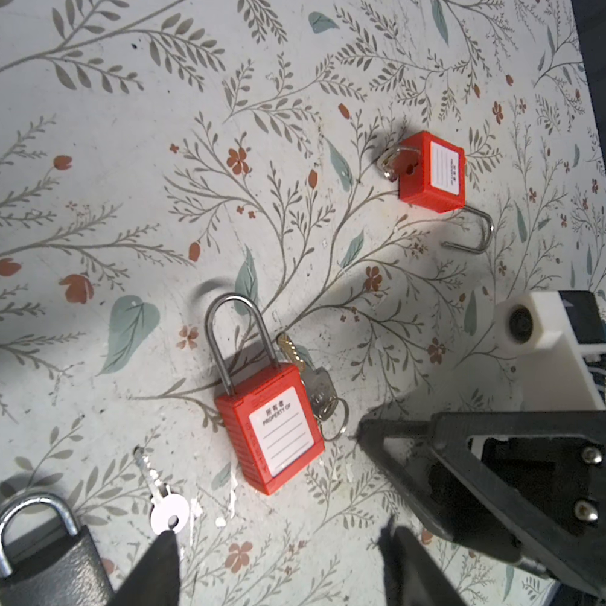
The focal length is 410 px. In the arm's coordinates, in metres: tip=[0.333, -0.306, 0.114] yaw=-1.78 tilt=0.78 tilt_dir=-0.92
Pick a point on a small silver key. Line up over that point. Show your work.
Small silver key: at (163, 501)
Where the gripper would land: (153, 466)
Offset right in the image ≈ 0.005 m
Offset up in the image ≈ -0.014 m
Image right, in the arm's axes = (cos(yaw), sin(yaw)) = (cos(-1.78), sin(-1.78)) = (-0.208, -0.978)
Image up, in the arm's axes = (-sin(yaw), cos(yaw)) = (0.978, -0.208)
Move = offset right × image right + offset up × image up = 0.005 × (-0.208, -0.978) + (-0.014) × (0.978, -0.208) = (-0.015, -0.002) m
Target = tip + move = (0.333, -0.306) + (-0.015, -0.002) = (0.318, -0.308) m
Distance to move = √((-0.015)² + (-0.002)²) = 0.015 m
Lined up to begin with (within 0.02 m)? 0.015 < 0.02, so yes
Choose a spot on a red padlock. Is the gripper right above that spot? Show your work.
Red padlock: at (273, 437)
Where the gripper would land: (153, 466)
Offset right in the image ≈ 0.049 m
Offset up in the image ≈ 0.009 m
Image right, in the arm's axes = (cos(yaw), sin(yaw)) = (cos(-1.78), sin(-1.78)) = (-0.208, -0.978)
Image up, in the arm's axes = (-sin(yaw), cos(yaw)) = (0.978, -0.208)
Move = offset right × image right + offset up × image up = 0.049 × (-0.208, -0.978) + 0.009 × (0.978, -0.208) = (-0.001, -0.050) m
Target = tip + move = (0.333, -0.306) + (-0.001, -0.050) = (0.332, -0.356) m
Distance to move = √((-0.001)² + (-0.050)²) = 0.050 m
Lined up (within 0.02 m)? 0.050 ≥ 0.02, so no
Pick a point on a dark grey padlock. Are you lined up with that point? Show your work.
Dark grey padlock: at (50, 577)
Where the gripper would land: (153, 466)
Offset right in the image ≈ -0.039 m
Offset up in the image ≈ -0.029 m
Image right, in the arm's axes = (cos(yaw), sin(yaw)) = (cos(-1.78), sin(-1.78)) = (-0.208, -0.978)
Image up, in the arm's axes = (-sin(yaw), cos(yaw)) = (0.978, -0.208)
Move = offset right × image right + offset up × image up = -0.039 × (-0.208, -0.978) + (-0.029) × (0.978, -0.208) = (-0.020, 0.044) m
Target = tip + move = (0.333, -0.306) + (-0.020, 0.044) = (0.313, -0.262) m
Distance to move = √((-0.020)² + 0.044²) = 0.048 m
Lined up (within 0.02 m)? 0.048 ≥ 0.02, so no
